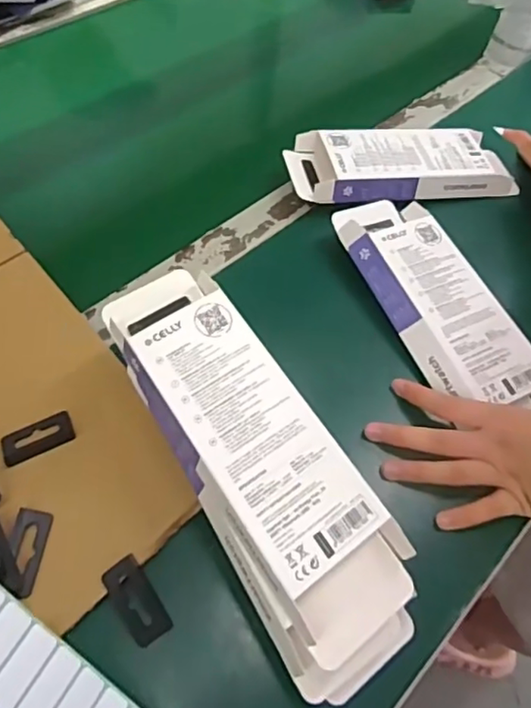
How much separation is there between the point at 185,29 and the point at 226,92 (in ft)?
0.459

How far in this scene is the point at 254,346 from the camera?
0.378m

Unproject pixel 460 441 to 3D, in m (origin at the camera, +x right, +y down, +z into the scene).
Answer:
(0.133, 0.053, 0.436)

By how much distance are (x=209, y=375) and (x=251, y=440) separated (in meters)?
0.046

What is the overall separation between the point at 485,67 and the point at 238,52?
34.9cm

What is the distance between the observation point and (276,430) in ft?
1.171

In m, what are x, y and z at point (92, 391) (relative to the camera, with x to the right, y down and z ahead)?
(-0.135, 0.022, 0.454)

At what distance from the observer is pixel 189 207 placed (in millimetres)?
910

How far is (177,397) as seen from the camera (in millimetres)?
354

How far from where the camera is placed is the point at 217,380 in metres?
0.363

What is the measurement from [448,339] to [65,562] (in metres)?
0.315

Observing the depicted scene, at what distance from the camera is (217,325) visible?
377mm

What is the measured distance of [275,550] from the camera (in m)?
0.332

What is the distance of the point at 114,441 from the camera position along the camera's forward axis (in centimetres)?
42.8

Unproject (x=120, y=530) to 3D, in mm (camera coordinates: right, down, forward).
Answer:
(-96, 106, 400)

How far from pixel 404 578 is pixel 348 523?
51mm

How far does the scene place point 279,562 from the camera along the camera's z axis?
0.331m
